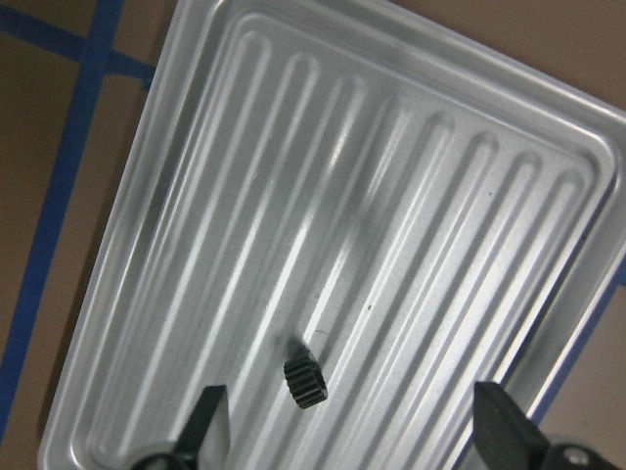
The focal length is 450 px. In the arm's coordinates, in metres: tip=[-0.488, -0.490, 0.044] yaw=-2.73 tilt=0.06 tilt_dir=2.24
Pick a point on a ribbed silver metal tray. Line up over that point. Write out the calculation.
Ribbed silver metal tray: at (353, 183)
Spot straight below the gripper: (339, 345)
Error right in the picture ≈ 0.007 m
Error up in the picture ≈ 0.072 m
Picture right, in the arm's axes = (cos(yaw), sin(yaw)) = (cos(-2.73), sin(-2.73)) = (-0.916, -0.400)
Picture up, in the arm's axes = (-sin(yaw), cos(yaw)) = (0.400, -0.916)
Move = error right * picture right + error up * picture up = 0.007 * (-0.916, -0.400) + 0.072 * (0.400, -0.916) = (0.022, -0.069) m
Target = tip + move = (-0.488, -0.490) + (0.022, -0.069) = (-0.466, -0.559) m
Length of the move = sqrt(0.022^2 + (-0.069)^2) = 0.072 m
Already lined up (within 0.02 m)? 0.072 >= 0.02, so no
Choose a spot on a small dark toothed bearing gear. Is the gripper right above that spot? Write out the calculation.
Small dark toothed bearing gear: at (303, 372)
Spot straight below the gripper: (339, 345)
Error right in the picture ≈ -0.016 m
Error up in the picture ≈ -0.004 m
Picture right, in the arm's axes = (cos(yaw), sin(yaw)) = (cos(-2.73), sin(-2.73)) = (-0.916, -0.400)
Picture up, in the arm's axes = (-sin(yaw), cos(yaw)) = (0.400, -0.916)
Move = error right * picture right + error up * picture up = -0.016 * (-0.916, -0.400) + (-0.004) * (0.400, -0.916) = (0.013, 0.010) m
Target = tip + move = (-0.488, -0.490) + (0.013, 0.010) = (-0.475, -0.480) m
Length of the move = sqrt(0.013^2 + 0.010^2) = 0.016 m
Lined up (within 0.02 m)? 0.016 < 0.02, so yes
